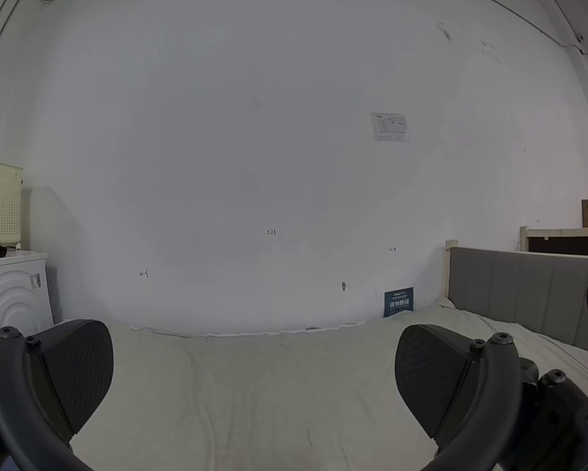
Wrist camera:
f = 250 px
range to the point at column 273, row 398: 62.5 centimetres
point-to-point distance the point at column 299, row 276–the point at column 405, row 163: 80.0 centimetres
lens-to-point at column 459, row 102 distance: 127.9 centimetres
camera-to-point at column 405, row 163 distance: 124.0 centimetres
